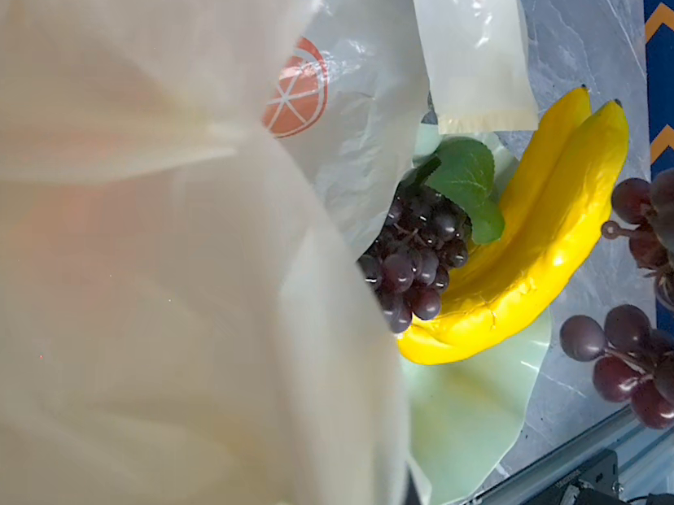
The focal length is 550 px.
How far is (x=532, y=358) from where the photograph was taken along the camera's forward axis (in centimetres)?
41.2

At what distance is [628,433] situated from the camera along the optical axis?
0.652 meters

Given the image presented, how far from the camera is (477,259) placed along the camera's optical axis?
37.7 cm

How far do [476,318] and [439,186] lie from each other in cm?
9.2

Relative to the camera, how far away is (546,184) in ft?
1.146

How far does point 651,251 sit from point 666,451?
25.72 inches

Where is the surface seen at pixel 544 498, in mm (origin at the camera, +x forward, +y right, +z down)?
(529, 192, 208)

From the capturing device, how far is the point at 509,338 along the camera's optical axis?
1.349 ft

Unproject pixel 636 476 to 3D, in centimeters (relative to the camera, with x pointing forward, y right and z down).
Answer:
(66.7, 35.5, 24.3)

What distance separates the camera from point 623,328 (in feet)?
0.731

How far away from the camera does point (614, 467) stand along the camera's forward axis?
2.040 feet

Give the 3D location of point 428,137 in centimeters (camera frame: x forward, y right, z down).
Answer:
(33.3, 5.7, -6.8)

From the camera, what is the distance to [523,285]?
35.6 centimetres

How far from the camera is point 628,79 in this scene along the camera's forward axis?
0.642 m
